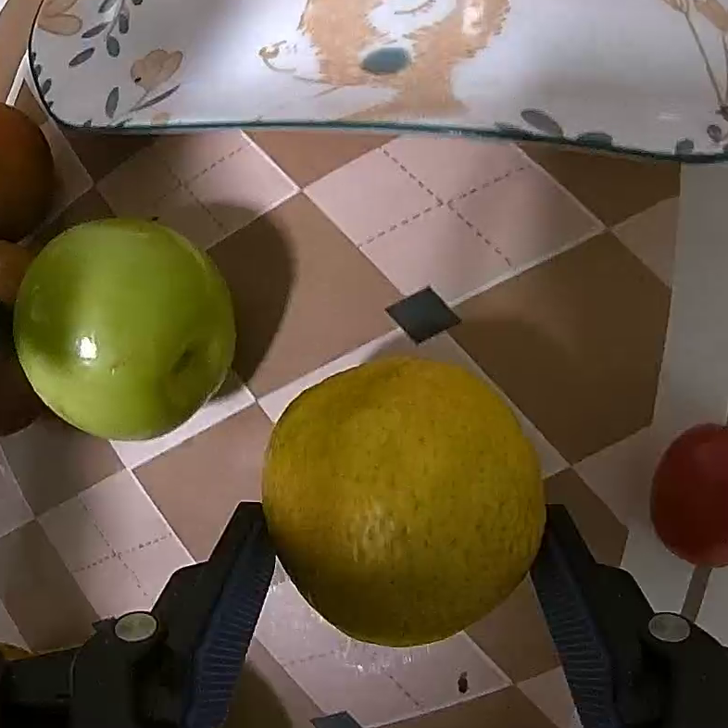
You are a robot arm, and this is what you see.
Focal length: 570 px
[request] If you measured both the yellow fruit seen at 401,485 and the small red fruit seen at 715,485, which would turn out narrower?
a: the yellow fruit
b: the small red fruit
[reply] b
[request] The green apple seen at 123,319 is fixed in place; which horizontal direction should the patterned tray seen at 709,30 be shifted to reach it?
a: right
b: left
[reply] b
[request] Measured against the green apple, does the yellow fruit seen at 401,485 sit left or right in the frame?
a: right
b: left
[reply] a
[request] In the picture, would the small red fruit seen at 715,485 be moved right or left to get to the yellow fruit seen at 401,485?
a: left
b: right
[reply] a
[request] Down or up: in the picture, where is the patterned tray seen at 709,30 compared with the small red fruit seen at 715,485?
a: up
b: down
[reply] a
